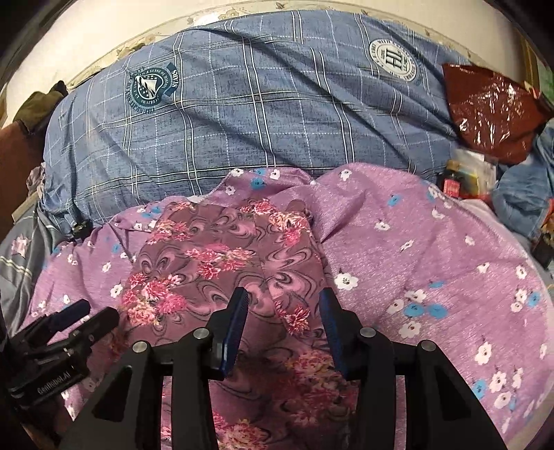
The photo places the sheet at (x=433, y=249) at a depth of twenty-one centimetres.
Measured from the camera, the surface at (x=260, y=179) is thirty-four centimetres away.
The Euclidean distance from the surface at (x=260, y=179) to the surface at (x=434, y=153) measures forty-one centimetres.
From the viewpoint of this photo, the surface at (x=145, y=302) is sixteen centimetres away.
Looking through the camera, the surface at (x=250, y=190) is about thirty-four centimetres away.
